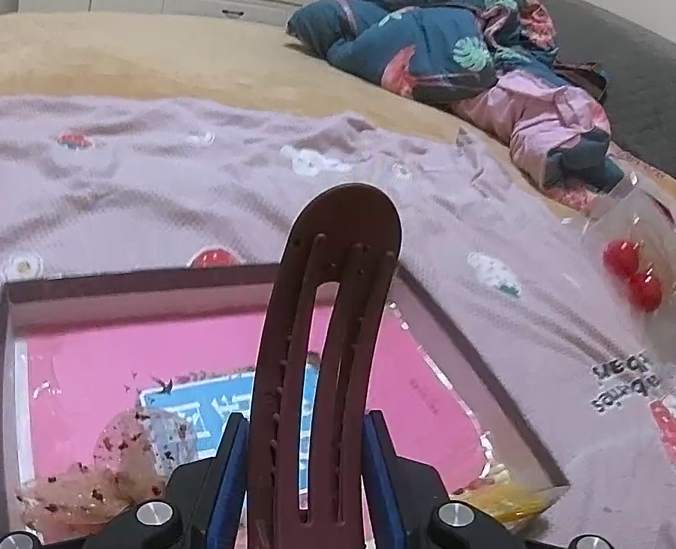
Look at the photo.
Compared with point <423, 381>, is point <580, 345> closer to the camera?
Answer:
no
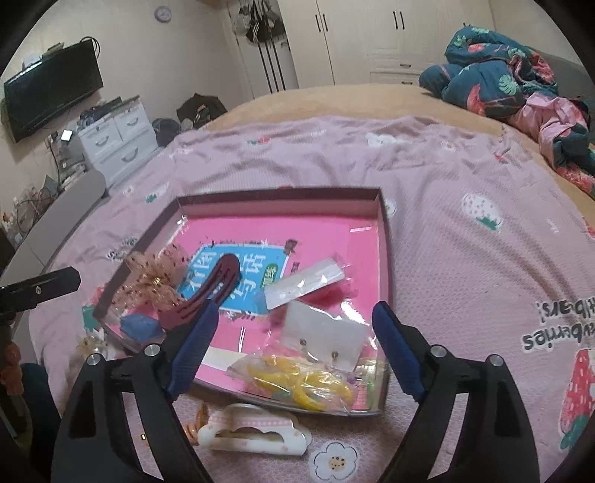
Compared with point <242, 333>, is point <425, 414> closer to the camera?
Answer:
yes
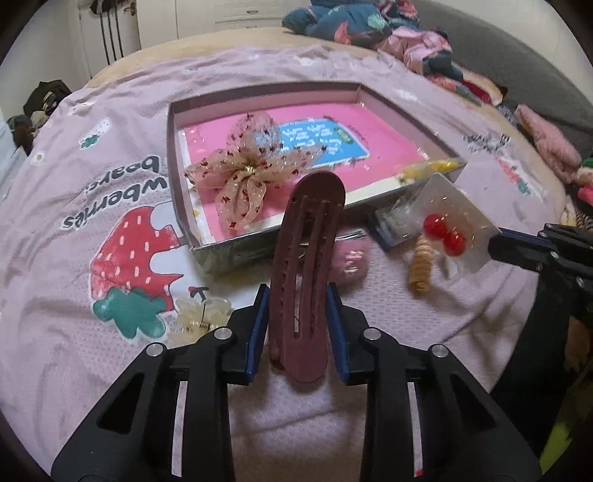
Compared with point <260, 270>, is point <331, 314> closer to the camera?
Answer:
yes
